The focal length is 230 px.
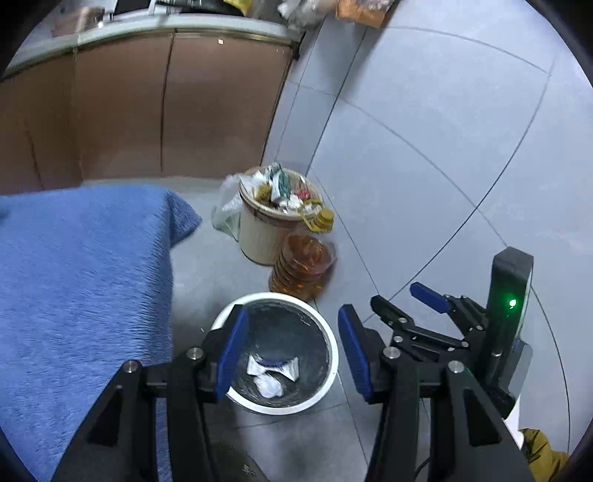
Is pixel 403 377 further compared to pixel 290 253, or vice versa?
pixel 290 253

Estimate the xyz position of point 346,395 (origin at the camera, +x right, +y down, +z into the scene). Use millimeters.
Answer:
(167, 455, 593)

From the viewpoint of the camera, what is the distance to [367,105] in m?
0.511

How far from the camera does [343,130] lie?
62.7 centimetres

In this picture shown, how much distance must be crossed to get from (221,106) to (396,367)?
93.8 centimetres

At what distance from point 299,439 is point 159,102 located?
3.995ft

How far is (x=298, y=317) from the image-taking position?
19.11 inches

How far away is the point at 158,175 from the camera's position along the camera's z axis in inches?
34.10

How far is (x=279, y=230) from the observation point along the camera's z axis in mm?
679

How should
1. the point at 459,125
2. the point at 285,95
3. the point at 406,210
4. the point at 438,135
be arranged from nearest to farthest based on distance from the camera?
the point at 459,125 < the point at 438,135 < the point at 406,210 < the point at 285,95

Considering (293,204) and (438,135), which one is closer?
(438,135)

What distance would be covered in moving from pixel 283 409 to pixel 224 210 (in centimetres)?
69.1

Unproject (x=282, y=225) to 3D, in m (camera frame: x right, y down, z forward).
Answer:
(-0.032, -0.069, 0.662)

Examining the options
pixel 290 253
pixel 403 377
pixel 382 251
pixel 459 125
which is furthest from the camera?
pixel 290 253

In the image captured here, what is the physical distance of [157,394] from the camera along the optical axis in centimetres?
6.1

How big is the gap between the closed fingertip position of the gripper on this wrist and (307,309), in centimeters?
35.1

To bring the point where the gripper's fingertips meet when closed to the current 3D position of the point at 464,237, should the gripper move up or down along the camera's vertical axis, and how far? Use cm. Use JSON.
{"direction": "up", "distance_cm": 5.5}

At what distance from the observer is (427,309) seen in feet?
1.226

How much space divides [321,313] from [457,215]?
567 millimetres

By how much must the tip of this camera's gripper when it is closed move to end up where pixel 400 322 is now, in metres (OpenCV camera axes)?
(0.092, 0.028, 0.043)

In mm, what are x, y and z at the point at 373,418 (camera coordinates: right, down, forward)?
(227, 480, 484)

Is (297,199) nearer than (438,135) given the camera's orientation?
No

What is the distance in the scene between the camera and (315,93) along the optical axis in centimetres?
61.6

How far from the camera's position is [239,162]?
0.949 metres

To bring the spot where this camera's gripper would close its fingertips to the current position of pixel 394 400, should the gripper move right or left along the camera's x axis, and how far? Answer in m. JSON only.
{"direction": "right", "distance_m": 0.030}

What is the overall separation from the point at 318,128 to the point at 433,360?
0.785m

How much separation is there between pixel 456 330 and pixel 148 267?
470 millimetres
